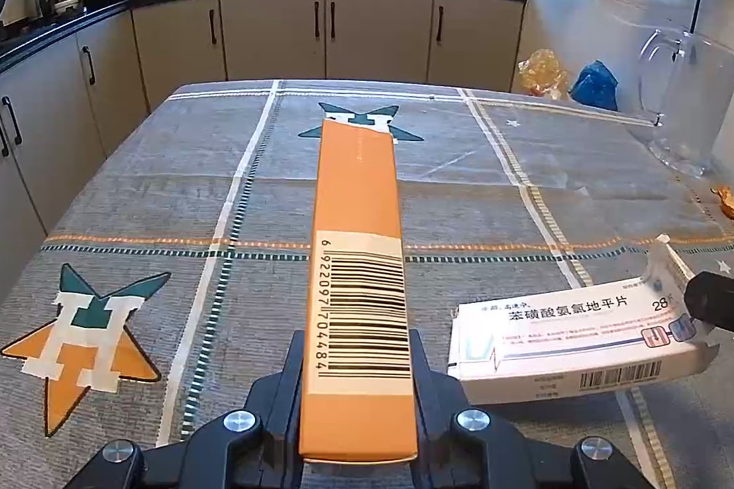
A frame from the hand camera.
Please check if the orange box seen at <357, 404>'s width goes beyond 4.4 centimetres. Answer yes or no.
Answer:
no
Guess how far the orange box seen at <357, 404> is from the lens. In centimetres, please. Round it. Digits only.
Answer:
8
